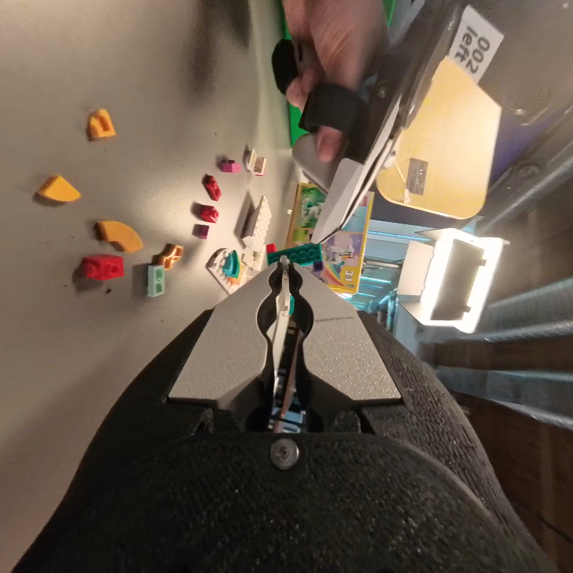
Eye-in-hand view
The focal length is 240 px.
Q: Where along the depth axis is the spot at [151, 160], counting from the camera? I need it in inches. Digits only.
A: 4.5
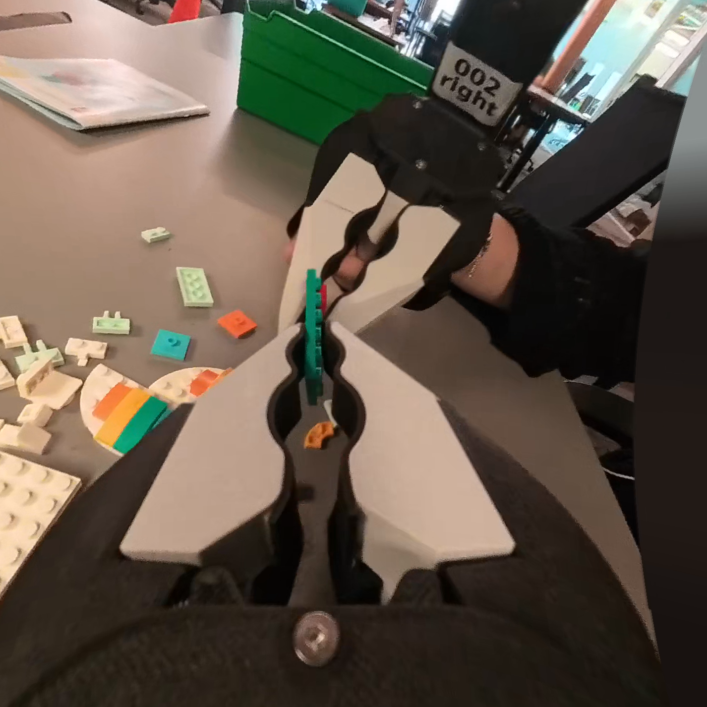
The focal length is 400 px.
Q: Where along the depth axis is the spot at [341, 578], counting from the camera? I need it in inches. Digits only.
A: 6.2
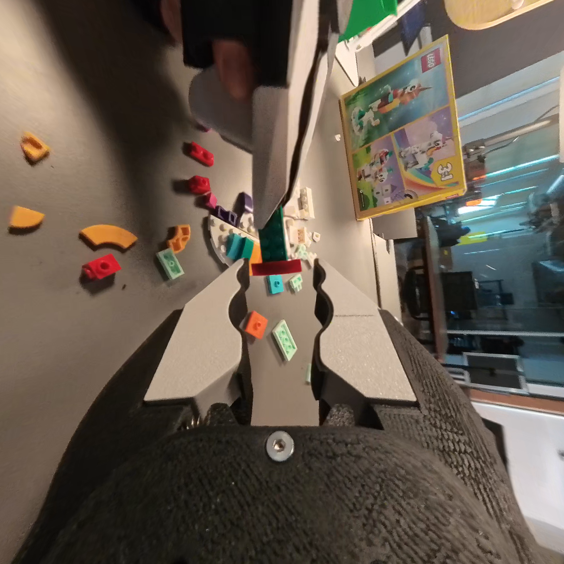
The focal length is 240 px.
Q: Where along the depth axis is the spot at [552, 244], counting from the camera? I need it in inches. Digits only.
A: 168.3
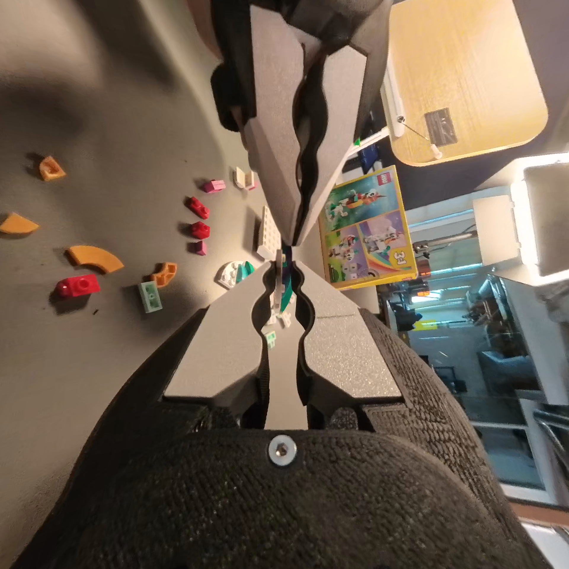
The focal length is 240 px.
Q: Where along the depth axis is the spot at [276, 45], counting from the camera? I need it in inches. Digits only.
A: 4.1
